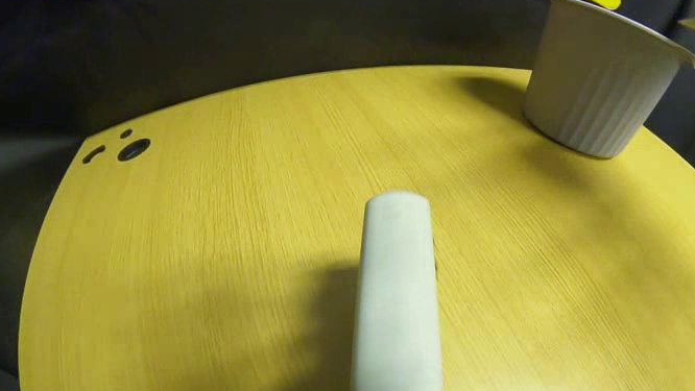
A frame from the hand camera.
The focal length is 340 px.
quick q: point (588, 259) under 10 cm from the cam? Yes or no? no
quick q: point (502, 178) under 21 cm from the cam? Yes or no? no
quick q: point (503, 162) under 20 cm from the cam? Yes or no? no
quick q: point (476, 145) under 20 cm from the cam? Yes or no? no
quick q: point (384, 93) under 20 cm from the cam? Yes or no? no
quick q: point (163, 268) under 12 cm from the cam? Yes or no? no
